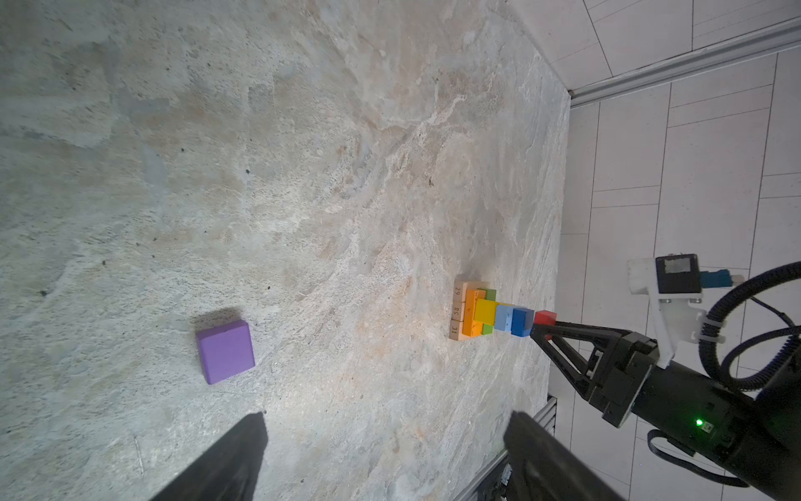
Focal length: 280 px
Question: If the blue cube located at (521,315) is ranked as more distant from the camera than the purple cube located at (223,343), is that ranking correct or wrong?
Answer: correct

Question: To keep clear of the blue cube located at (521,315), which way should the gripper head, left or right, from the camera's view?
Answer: left

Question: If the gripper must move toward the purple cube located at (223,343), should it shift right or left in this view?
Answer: left

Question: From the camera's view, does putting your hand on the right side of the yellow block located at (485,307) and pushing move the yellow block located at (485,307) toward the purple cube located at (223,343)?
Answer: yes

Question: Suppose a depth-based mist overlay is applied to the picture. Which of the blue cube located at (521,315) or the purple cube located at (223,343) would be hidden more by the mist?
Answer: the blue cube

